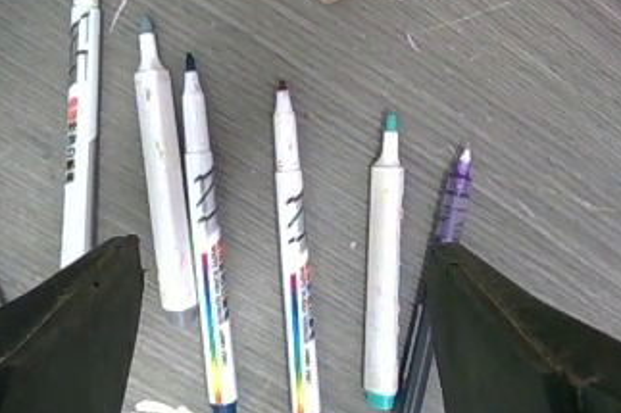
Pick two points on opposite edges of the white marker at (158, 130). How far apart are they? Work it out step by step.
True span: about 11.1 cm
Endpoints: (145, 18), (182, 325)
Span in the image = sqrt((182 - 145)^2 + (325 - 18)^2) = 309 px
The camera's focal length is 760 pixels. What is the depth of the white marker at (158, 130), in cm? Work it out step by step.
Distance from the camera = focal length * true span / span in the image = 760 * 11.1 / 309 = 27.3 cm
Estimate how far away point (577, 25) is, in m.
0.302
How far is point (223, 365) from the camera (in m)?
0.274
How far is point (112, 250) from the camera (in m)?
0.136
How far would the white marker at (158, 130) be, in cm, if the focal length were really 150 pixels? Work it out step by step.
Distance from the camera = focal length * true span / span in the image = 150 * 11.1 / 309 = 5.4 cm
